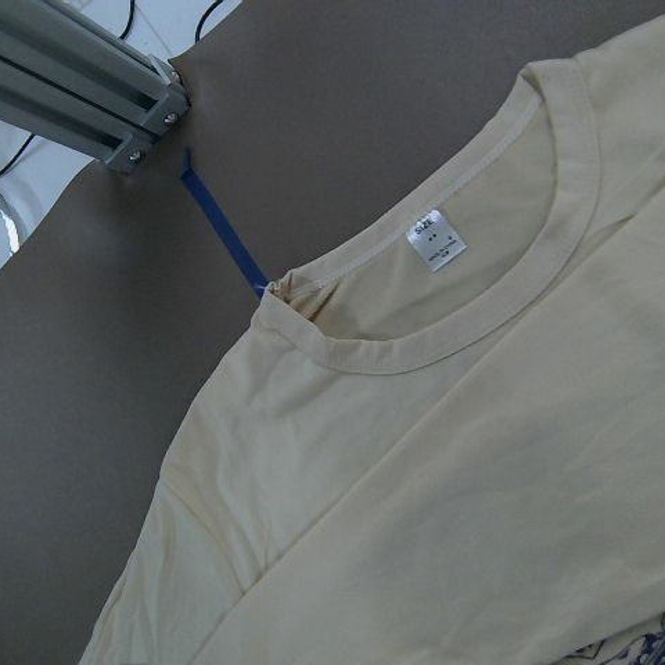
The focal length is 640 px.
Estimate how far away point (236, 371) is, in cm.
37.4
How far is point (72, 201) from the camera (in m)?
0.44
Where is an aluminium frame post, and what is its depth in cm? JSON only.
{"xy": [20, 56], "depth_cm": 30.1}
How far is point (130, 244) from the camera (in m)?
0.42
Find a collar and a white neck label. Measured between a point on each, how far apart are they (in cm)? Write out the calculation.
Collar: pixel (450, 347), depth ≈ 31.9 cm
White neck label: pixel (437, 244), depth ≈ 32.5 cm
Difference across the image ≈ 5.2 cm
Depth difference = 32.5 - 31.9 = 0.6 cm
Straight-line distance = √(difference across the image² + depth difference²) = √(5.2² + 0.6²) = 5.2 cm
